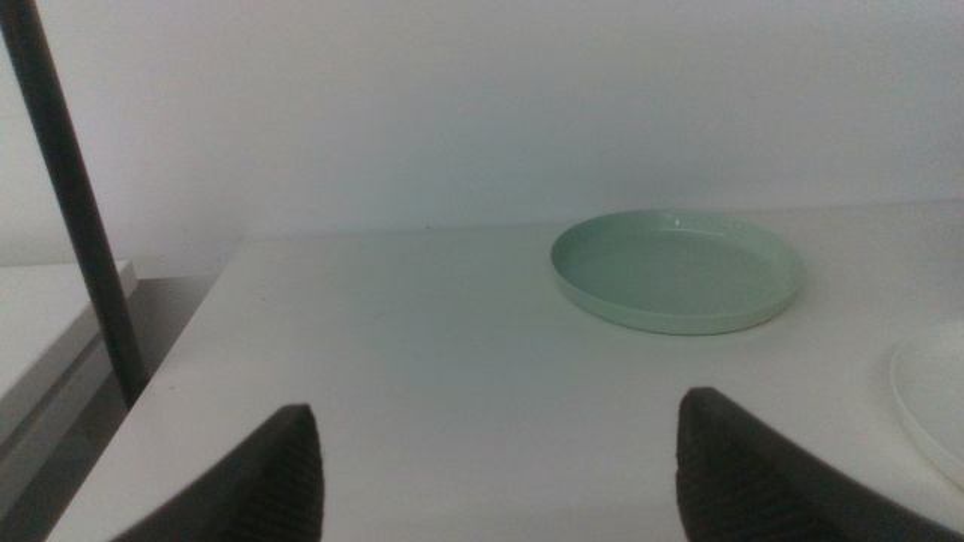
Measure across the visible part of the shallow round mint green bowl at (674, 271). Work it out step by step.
True span: about 18.3 cm
Opposite edges: (558, 273), (803, 273)
Span in pixels = 803 - 558 = 245 px
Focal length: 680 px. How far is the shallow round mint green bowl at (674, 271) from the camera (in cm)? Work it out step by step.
Depth = focal length * true span / span in pixels = 680 * 18.3 / 245 = 50.8 cm
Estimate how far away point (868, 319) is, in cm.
47.9
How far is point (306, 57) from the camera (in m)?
0.584
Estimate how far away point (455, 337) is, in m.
0.482
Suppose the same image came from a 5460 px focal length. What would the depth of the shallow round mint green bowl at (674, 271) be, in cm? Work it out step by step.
Depth = focal length * true span / span in pixels = 5460 * 18.3 / 245 = 407.8 cm
